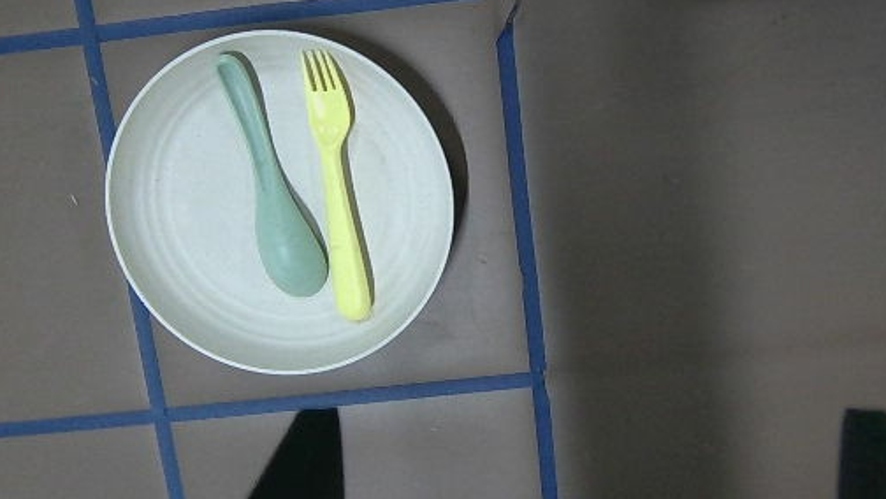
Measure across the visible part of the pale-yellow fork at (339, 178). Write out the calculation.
Physical span: about 16.1 cm
Edge pixels: (322, 50), (358, 322)
Span in pixels = sqrt((358 - 322)^2 + (322 - 50)^2) = 274 px
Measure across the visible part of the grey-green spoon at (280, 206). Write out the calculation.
Physical span: about 14.7 cm
Edge pixels: (242, 55), (303, 296)
Span in pixels = sqrt((303 - 242)^2 + (296 - 55)^2) = 249 px
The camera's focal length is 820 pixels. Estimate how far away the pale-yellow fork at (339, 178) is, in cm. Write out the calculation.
Depth = focal length * physical span / span in pixels = 820 * 16.1 / 274 = 48.2 cm
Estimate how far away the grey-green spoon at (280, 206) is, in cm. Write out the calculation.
Depth = focal length * physical span / span in pixels = 820 * 14.7 / 249 = 48.4 cm
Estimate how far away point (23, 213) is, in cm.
49.1
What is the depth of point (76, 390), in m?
0.507
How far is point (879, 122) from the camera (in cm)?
47.5
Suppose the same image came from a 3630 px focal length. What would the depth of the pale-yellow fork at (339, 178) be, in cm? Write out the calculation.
Depth = focal length * physical span / span in pixels = 3630 * 16.1 / 274 = 213.3 cm
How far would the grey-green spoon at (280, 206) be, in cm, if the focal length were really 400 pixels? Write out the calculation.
Depth = focal length * physical span / span in pixels = 400 * 14.7 / 249 = 23.6 cm
